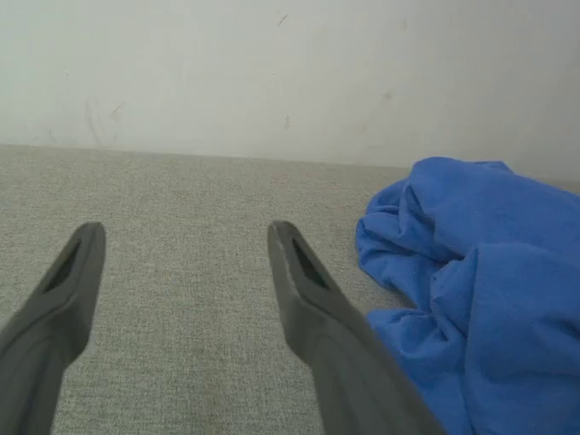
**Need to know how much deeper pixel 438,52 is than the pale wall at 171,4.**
9.6 centimetres

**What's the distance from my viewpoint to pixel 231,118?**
53.5 centimetres

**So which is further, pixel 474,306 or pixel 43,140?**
pixel 43,140

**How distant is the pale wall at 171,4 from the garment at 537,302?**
43.4 centimetres

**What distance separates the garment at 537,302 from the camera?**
18.4 centimetres

